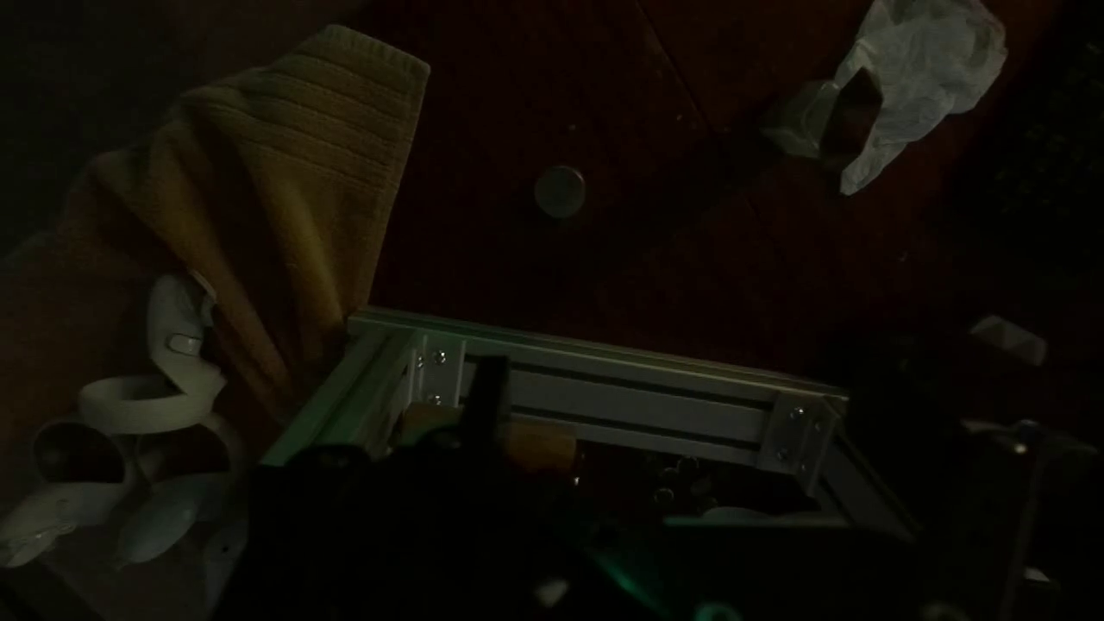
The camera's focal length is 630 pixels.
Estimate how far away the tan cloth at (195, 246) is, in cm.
50.3
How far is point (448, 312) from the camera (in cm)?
56.2
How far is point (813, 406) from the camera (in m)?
0.540
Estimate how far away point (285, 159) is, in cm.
49.2
